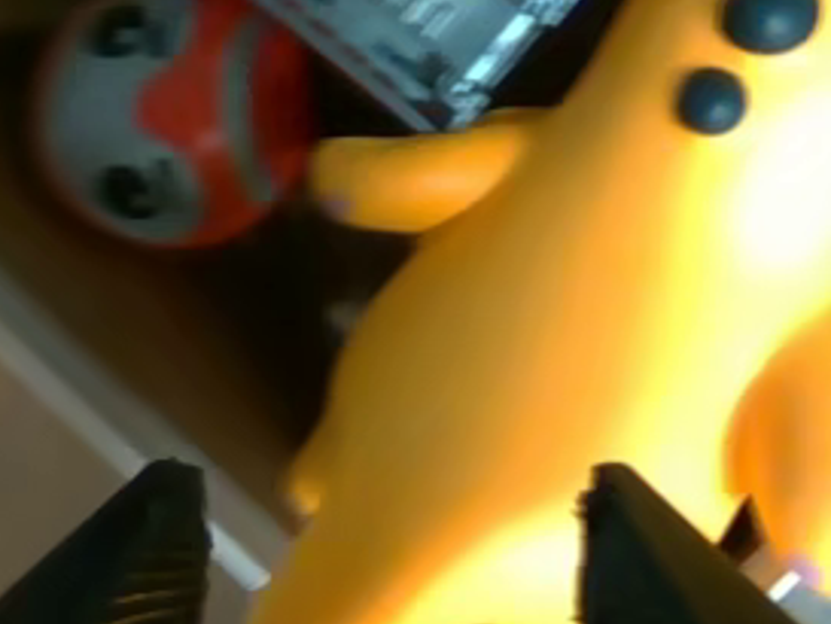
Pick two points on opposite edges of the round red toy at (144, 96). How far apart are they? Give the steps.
Physical span ≈ 5.6 cm
Edges: (55, 37), (285, 191)
Apparent span = √((285 - 55)² + (191 - 37)²) = 277 px
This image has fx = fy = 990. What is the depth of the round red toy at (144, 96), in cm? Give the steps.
Distance = focal length · physical span / apparent span = 990 · 5.6 / 277 = 20.0 cm
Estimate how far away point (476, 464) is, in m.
0.15
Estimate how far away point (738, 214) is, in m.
0.15
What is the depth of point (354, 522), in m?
0.15
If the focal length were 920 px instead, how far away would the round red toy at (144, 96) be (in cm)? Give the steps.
Distance = focal length · physical span / apparent span = 920 · 5.6 / 277 = 18.6 cm
